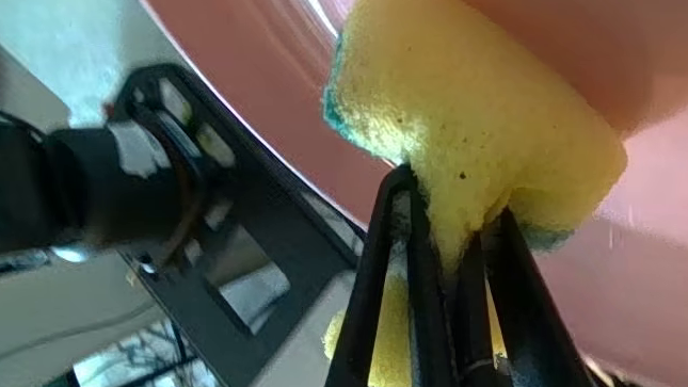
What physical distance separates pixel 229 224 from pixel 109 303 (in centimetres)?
123.4

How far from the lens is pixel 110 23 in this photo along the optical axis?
2.048 metres

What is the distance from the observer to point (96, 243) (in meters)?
0.425

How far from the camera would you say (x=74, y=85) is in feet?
7.591

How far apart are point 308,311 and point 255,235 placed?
65mm

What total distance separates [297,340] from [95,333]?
1232mm

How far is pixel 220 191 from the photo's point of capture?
0.466 m

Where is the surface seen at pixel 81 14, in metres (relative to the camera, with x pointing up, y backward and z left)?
(0.541, -2.128, 0.795)

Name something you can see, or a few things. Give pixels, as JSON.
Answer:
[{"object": "sponge", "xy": [461, 117]}]

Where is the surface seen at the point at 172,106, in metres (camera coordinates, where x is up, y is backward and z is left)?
(0.060, -0.480, 0.118)

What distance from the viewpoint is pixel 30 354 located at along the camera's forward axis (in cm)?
143.8

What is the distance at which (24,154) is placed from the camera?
0.382 meters

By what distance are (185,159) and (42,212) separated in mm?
102

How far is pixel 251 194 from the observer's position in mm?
457

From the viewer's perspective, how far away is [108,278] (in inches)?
65.55
